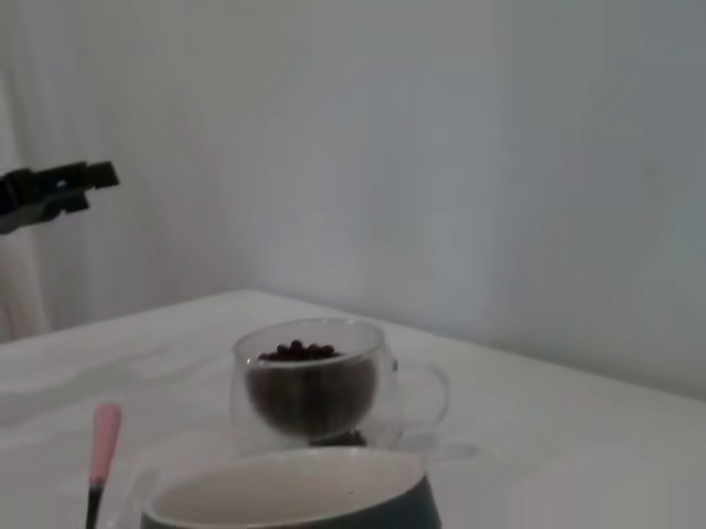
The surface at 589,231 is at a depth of 49 centimeters.
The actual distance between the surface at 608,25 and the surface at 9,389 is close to 56 centimeters.
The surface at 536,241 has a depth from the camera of 52 centimeters.
